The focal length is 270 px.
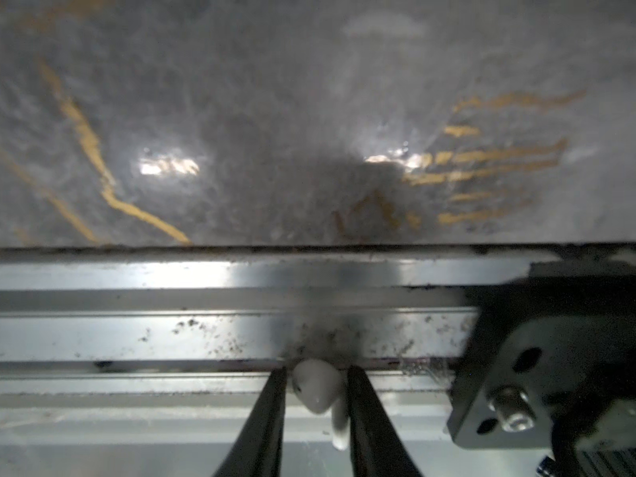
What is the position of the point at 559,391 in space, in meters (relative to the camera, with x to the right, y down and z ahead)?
(0.074, 0.044, 0.082)

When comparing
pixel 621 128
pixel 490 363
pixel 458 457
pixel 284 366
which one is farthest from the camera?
pixel 458 457

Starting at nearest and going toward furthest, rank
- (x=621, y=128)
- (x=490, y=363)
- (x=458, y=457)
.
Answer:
(x=621, y=128) < (x=490, y=363) < (x=458, y=457)

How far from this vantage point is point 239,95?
5.0 centimetres

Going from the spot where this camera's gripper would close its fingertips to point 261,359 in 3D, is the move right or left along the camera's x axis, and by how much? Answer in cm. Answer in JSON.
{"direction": "left", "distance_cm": 1.9}

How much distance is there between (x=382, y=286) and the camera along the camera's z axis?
75mm

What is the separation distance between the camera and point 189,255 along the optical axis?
71 millimetres

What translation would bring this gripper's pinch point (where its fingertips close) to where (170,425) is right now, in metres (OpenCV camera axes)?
(-0.058, 0.022, 0.012)

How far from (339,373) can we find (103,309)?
0.250 feet

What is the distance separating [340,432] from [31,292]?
10.8cm

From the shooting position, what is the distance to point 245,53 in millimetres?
47

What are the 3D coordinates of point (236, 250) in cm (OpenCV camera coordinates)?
(-2.2, 0.3, 7.1)

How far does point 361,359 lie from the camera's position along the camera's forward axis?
0.303ft

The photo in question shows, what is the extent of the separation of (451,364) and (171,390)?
0.318 ft

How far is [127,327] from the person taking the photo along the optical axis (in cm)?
8.3

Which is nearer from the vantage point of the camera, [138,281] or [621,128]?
[621,128]

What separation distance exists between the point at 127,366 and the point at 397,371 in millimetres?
97

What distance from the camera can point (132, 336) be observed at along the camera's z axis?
8.6 cm

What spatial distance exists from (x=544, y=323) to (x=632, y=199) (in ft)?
0.108

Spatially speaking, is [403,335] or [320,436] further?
[320,436]

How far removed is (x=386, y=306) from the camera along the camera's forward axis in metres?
0.080

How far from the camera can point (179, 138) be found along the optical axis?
0.179 feet

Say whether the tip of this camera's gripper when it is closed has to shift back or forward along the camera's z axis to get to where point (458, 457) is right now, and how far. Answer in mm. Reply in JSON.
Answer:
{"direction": "forward", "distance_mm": 29}

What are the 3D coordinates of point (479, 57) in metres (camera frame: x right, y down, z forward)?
(0.029, -0.030, 0.047)

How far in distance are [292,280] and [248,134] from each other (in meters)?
0.037

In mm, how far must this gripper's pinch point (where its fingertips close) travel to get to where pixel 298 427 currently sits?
27

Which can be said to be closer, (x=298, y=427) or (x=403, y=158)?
(x=403, y=158)
